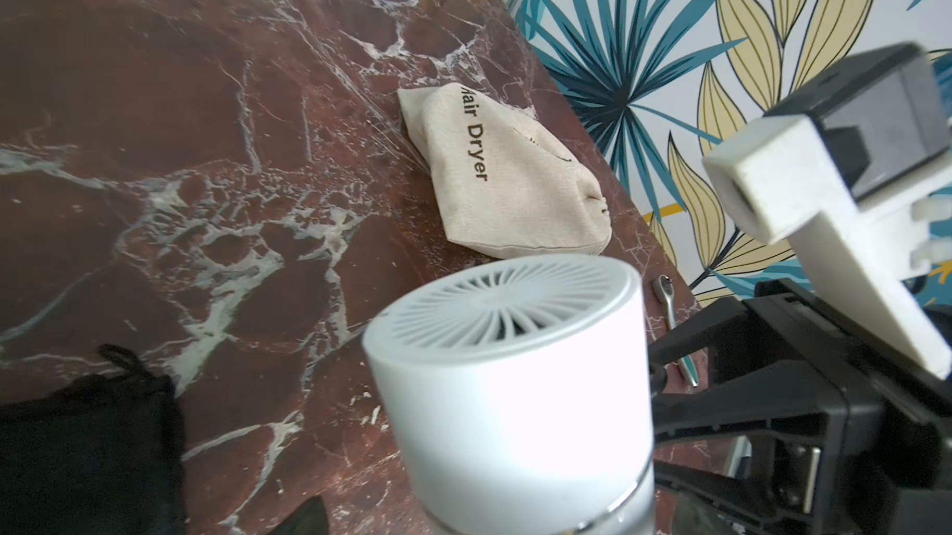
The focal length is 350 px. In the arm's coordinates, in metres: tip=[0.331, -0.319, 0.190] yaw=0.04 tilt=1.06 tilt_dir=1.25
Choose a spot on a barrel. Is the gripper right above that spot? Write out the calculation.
Barrel: at (515, 404)
Spot straight below the gripper: (500, 508)
Error right in the picture ~ -0.022 m (measured parallel to the ground, though from here the point appears right of the landing spot)
Error up in the picture ~ 0.015 m
Picture right, in the arm's axes = (cos(yaw), sin(yaw)) = (cos(0.04), sin(0.04)) = (0.999, 0.040)
Picture up, in the arm's axes = (-sin(yaw), cos(yaw)) = (-0.040, 0.999)
Move = error right * picture right + error up * picture up = -0.022 * (0.999, 0.040) + 0.015 * (-0.040, 0.999) = (-0.023, 0.014) m
Goal = tip + move = (0.331, -0.319) + (-0.023, 0.014) = (0.308, -0.305) m
Length of the move = sqrt((-0.023)**2 + 0.014**2) = 0.027 m
Lined up (within 0.02 m)? 0.027 >= 0.02, so no
